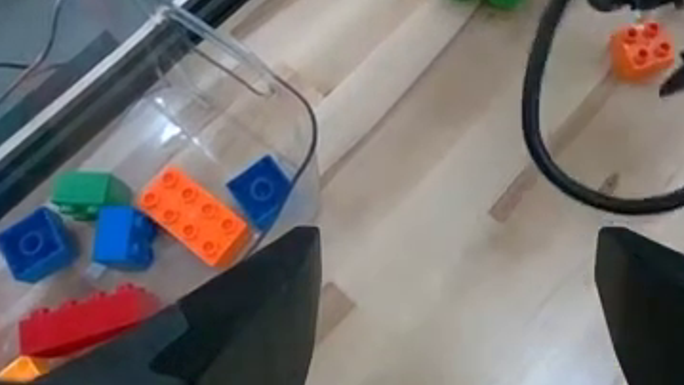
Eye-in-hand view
> Please say if the blue brick at (33, 243) is on the left or right of the tool.
left
> Is the chunky green plastic brick at (88, 191) left or right of the robot hand?
left
> if the hand moves 10 cm straight ahead, does it still fall short of the orange brick at (185, 210)
Write 1 for yes and 0 for no.
1
> Horizontal alignment with the orange brick at (185, 210) requires moving which way, left or right?
left
> How much approach distance remains between the fingertips and the chunky green plastic brick at (88, 191), in centimeters? No need to be exact.
23
